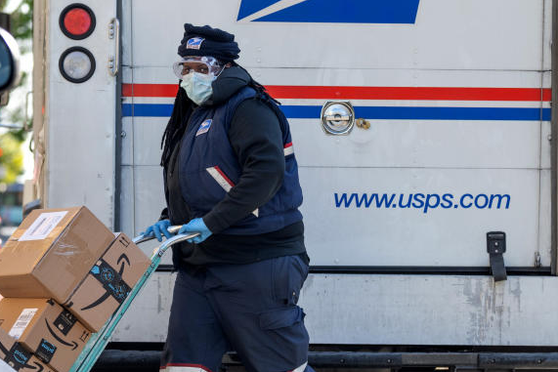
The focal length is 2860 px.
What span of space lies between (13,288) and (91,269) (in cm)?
38

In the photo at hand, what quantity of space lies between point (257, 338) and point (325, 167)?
46.3 inches

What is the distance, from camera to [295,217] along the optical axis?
466 inches

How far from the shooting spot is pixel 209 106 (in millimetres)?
11947

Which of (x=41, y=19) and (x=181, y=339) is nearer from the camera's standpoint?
(x=181, y=339)

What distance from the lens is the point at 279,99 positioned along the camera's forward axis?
40.8 feet

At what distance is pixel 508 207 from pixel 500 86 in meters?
0.53

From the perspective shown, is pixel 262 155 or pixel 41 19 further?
pixel 41 19

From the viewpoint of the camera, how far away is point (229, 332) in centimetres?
1175

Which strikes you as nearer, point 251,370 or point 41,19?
point 251,370

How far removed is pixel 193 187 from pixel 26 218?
73cm

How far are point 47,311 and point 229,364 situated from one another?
1511 mm

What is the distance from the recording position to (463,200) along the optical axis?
41.0ft

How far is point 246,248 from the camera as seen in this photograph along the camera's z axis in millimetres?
11741

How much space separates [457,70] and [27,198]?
351 cm

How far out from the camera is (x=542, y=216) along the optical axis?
12493 mm

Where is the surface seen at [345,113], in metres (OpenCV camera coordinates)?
(0.29, -0.31, 12.46)

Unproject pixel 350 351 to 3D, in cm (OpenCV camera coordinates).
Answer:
(31, 71, 1231)

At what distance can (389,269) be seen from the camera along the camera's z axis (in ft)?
40.8

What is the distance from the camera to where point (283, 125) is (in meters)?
11.8

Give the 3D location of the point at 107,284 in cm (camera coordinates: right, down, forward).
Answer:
(-66, 38, 1104)
